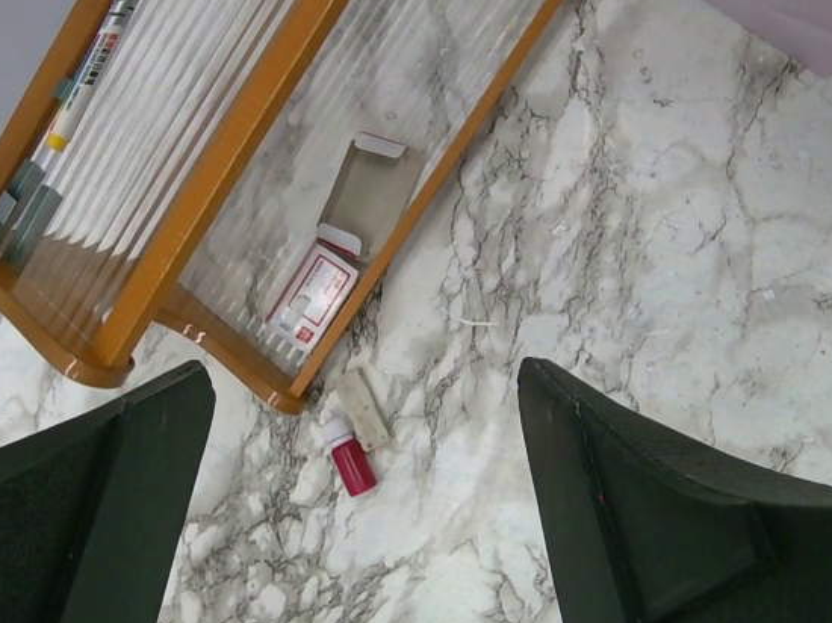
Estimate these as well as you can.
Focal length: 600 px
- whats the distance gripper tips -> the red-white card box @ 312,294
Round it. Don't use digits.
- Twenty-six centimetres.
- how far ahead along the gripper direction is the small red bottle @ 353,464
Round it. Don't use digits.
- Eight centimetres.
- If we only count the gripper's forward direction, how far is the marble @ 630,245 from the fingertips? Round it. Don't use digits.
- Seventeen centimetres.
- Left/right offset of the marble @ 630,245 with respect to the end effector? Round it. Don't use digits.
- Right fifteen centimetres.
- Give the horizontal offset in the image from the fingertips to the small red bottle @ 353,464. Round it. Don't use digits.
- Left two centimetres.
